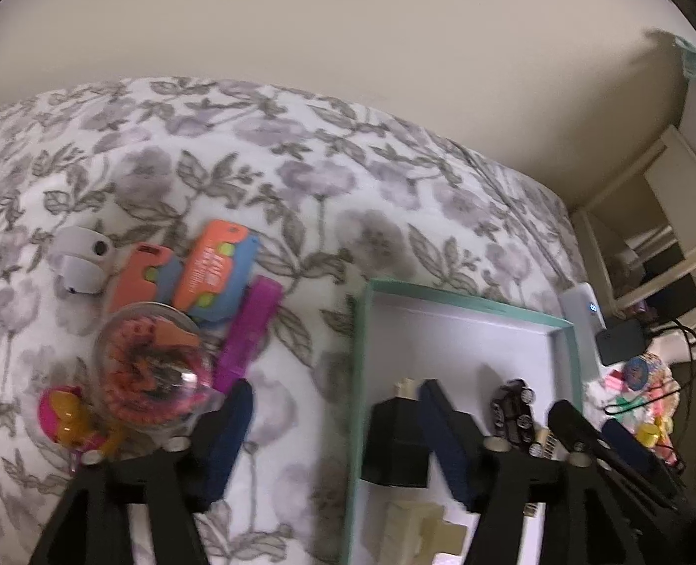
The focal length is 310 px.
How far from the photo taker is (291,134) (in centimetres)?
27.6

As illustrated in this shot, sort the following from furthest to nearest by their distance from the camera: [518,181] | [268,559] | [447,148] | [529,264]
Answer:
[518,181]
[447,148]
[529,264]
[268,559]

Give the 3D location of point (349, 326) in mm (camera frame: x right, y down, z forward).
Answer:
(1, 30, 208)

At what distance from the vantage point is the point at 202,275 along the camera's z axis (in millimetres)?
172

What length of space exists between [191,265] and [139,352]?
0.224 feet

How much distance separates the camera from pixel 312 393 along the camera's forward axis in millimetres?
181

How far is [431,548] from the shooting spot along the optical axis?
0.130 meters

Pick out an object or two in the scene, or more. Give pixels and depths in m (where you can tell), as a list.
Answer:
- clear ball [152, 363]
- black adapter [397, 442]: 0.143 m
- floral bedspread [286, 189]: 0.244 m
- cream plug [410, 536]: 0.126 m

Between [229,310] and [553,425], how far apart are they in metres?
0.202

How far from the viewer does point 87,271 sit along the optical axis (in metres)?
0.153

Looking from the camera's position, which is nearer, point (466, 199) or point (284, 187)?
point (284, 187)

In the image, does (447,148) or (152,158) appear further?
(447,148)

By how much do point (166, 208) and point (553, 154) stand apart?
518 millimetres

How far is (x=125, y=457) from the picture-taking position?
4.94 inches

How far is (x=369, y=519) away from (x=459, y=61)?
45.9 cm

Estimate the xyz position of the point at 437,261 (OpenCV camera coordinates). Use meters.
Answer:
(0.078, -0.019, 0.259)

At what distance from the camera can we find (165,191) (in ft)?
0.689

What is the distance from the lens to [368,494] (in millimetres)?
159
